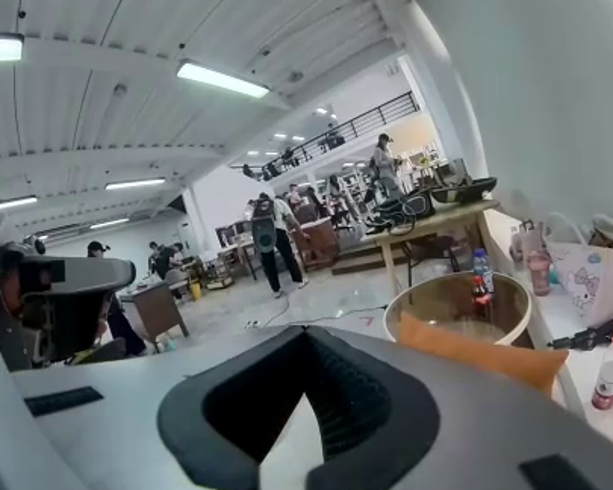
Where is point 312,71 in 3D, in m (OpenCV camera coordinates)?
(0.089, -2.378, 2.625)

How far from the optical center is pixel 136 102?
192.7 centimetres

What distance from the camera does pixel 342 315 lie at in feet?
6.74

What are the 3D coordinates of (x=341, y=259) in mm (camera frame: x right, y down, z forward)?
(519, 219, 3414)

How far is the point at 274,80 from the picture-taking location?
101.94 inches

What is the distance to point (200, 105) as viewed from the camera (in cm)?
252.8

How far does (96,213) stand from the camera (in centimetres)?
402.0

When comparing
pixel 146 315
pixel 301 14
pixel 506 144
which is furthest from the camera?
pixel 146 315

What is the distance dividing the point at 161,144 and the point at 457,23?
13.132ft

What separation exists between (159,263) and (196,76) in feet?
11.76

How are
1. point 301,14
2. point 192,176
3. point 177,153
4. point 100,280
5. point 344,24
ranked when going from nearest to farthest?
point 100,280 → point 301,14 → point 344,24 → point 177,153 → point 192,176

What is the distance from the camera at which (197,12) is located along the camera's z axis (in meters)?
1.16

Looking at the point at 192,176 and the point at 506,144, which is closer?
the point at 506,144

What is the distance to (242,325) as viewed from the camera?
251.5cm

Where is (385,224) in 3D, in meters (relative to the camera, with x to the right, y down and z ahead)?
(0.472, -0.116, 1.328)

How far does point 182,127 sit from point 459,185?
140.80 inches

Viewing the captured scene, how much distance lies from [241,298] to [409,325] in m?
3.31

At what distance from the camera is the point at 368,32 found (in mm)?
2005

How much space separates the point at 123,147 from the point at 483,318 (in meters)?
4.26

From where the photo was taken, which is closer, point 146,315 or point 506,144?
point 506,144

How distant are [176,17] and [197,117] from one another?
175.2 cm

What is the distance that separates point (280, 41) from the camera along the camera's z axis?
185.1 cm

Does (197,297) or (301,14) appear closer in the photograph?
(301,14)
